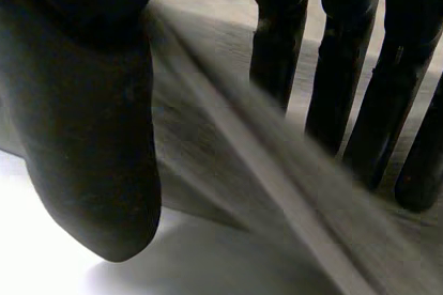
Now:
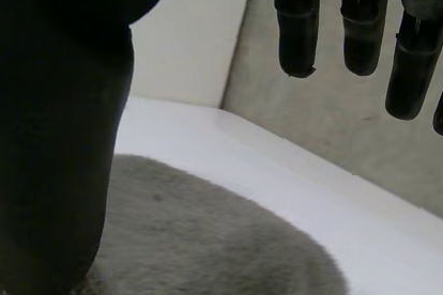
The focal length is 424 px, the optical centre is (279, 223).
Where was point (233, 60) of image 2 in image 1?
out of view
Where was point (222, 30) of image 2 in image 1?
out of view
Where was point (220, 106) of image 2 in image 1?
out of view
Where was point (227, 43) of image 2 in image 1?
out of view
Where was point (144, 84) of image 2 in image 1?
out of view
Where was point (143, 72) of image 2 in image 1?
out of view
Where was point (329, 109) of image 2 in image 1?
out of view
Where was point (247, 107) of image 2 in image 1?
out of view
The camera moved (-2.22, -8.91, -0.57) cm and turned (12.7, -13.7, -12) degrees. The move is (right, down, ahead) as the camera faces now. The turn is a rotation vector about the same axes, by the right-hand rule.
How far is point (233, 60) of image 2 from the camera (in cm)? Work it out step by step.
In image 1: out of view, so can't triangulate
Estimated depth: about 90.5 cm
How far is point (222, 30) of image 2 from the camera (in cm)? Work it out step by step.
In image 1: out of view, so can't triangulate
Estimated depth: about 84.2 cm
